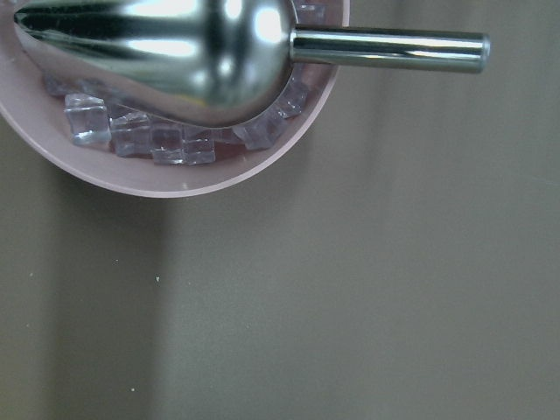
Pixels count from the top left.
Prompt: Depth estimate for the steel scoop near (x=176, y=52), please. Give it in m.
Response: Around 0.206 m.

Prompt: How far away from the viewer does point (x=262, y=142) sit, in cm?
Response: Estimated at 25.1 cm.

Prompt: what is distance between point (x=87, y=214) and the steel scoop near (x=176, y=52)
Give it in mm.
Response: About 172 mm.

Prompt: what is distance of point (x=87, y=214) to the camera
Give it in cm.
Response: 31.9 cm.

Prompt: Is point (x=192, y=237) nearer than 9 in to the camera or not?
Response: No.

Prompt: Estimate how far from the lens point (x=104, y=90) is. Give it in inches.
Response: It's roughly 9.2 in from the lens.

